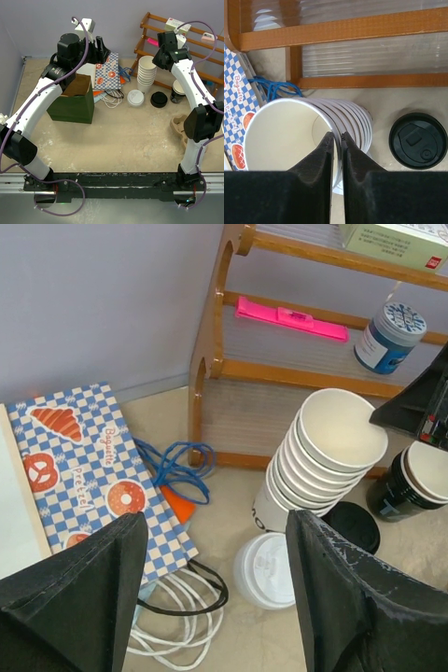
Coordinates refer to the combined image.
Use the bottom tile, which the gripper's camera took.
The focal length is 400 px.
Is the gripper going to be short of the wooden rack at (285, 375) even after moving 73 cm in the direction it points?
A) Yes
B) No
B)

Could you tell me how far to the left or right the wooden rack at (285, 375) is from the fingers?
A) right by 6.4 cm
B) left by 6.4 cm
A)

